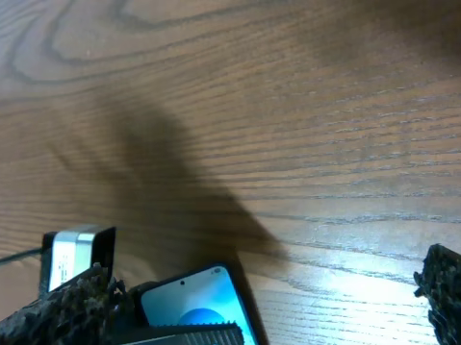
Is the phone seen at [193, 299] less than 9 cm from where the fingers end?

No.

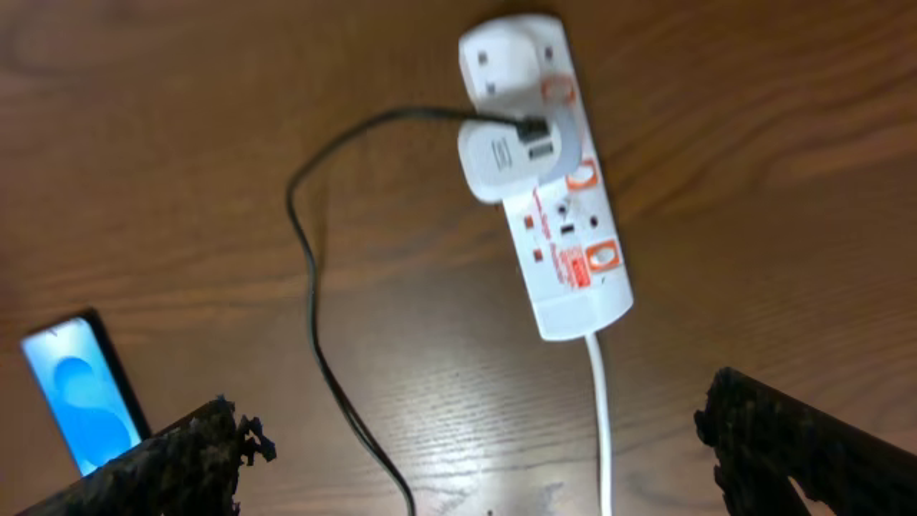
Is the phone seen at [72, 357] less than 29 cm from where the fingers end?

No.

